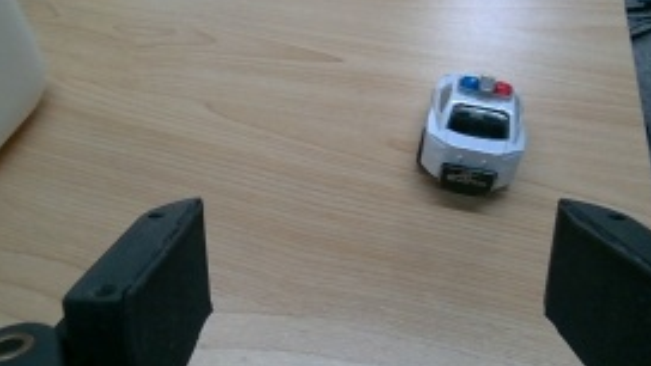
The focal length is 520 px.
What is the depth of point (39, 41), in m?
0.288
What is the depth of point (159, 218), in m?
0.090
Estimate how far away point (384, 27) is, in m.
0.296
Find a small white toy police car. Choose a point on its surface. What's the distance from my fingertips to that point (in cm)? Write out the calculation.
Where the fingertips would meet: pixel (372, 232), depth ≈ 11.2 cm
Small white toy police car: pixel (472, 147), depth ≈ 20.0 cm
Ahead = object depth − fingertip depth = 20.0 − 11.2 = 8.8 cm
Right of the fingertips ≈ 4.5 cm
Down from the fingertips ≈ -2.8 cm
Distance = √(ahead² + right² + down²) = √(8.8² + 4.5² + (-2.8)²) = 10.3 cm
